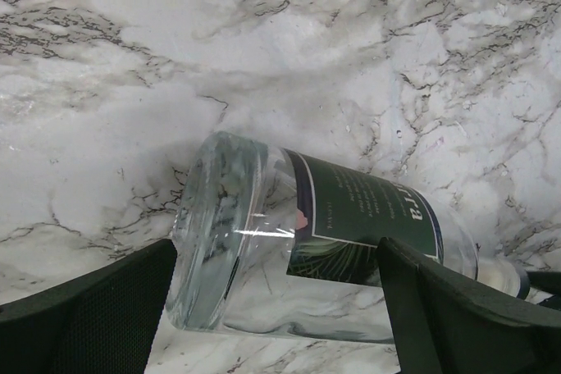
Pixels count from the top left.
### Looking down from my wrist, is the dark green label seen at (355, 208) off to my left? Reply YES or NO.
NO

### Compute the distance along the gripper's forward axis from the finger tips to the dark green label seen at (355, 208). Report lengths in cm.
1.6

